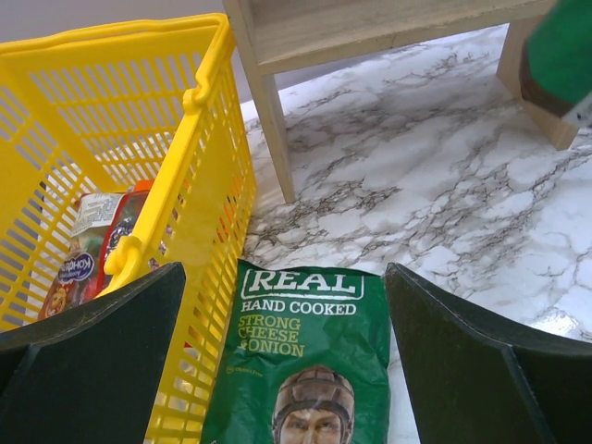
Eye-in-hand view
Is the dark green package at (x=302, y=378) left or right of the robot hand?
Right
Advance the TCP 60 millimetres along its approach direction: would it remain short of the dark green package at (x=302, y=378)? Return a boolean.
False
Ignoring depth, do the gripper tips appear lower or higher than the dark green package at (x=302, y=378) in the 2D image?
Higher
